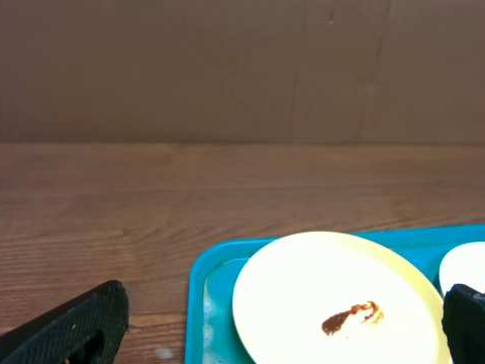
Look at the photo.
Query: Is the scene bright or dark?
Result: Fairly bright
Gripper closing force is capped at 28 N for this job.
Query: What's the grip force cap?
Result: 28 N
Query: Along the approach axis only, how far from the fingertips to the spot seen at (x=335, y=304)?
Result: 14.8 cm.
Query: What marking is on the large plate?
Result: It has a small smear in dark reddish-brown and orange.
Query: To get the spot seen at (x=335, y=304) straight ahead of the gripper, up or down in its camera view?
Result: Down.
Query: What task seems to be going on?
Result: Possibly handling or clearing dirty dishes
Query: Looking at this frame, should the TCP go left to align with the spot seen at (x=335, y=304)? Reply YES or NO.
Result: NO.
